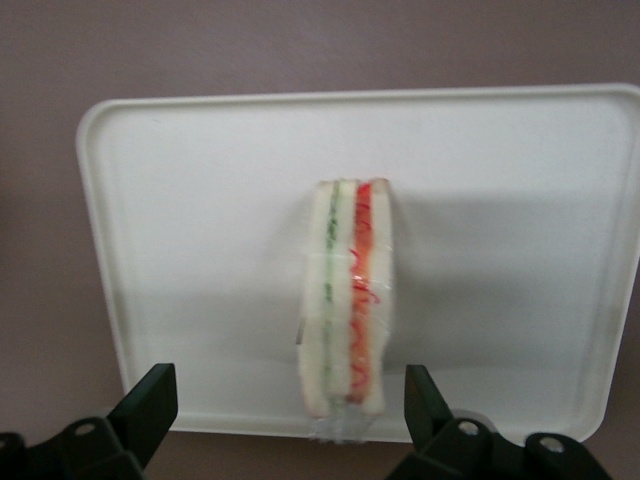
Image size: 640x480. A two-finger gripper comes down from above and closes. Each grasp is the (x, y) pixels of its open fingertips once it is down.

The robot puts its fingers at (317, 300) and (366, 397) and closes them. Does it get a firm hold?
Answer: No

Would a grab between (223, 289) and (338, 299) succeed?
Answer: No

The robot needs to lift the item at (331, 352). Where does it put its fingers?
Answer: [[288, 294], [405, 301]]

